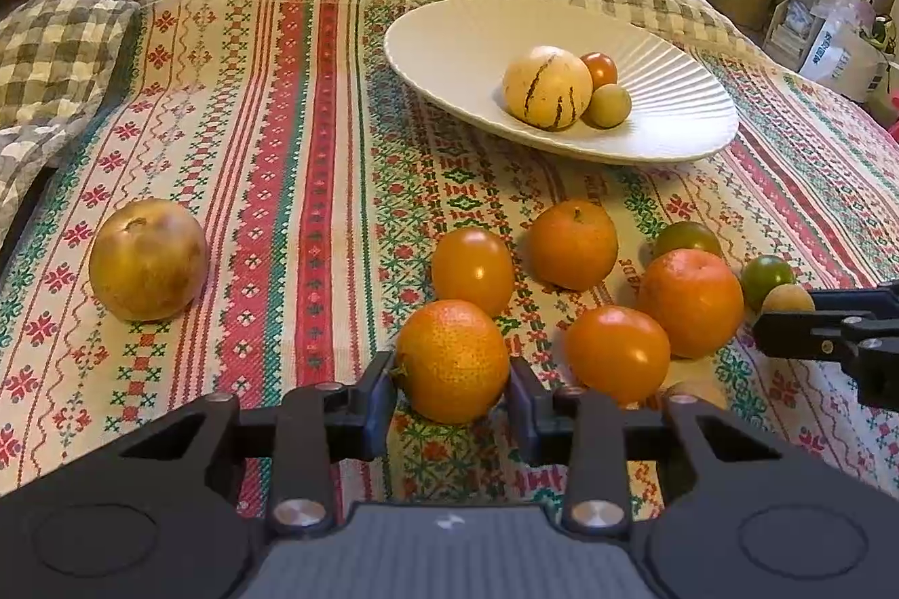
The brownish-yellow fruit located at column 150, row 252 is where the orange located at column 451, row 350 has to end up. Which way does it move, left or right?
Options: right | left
left
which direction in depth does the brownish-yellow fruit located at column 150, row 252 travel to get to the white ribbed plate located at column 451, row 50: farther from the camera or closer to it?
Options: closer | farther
farther
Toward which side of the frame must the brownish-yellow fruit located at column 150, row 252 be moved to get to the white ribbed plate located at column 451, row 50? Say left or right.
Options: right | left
right
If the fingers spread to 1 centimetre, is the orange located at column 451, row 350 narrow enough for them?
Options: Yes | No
No
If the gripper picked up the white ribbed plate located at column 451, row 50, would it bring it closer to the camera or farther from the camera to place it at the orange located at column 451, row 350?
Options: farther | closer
closer
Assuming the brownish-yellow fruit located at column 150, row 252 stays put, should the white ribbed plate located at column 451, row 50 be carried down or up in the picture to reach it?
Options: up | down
down
